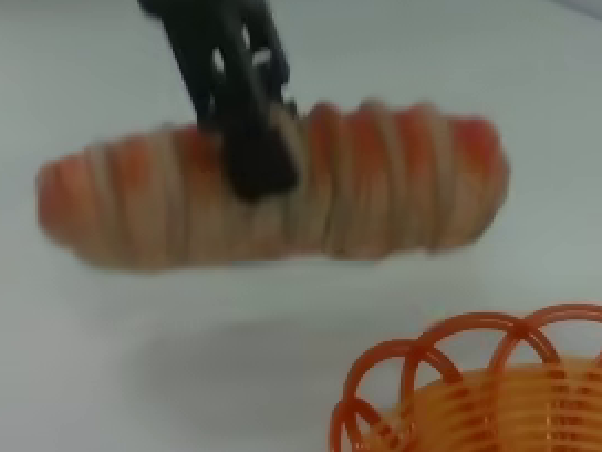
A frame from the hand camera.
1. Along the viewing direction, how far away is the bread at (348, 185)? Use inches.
around 15.5 in
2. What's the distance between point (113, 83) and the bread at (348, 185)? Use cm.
around 34.2 cm
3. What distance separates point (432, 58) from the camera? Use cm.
around 74.1 cm
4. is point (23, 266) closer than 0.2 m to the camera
no
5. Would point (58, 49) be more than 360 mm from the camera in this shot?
yes
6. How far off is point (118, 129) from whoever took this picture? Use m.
around 0.643 m
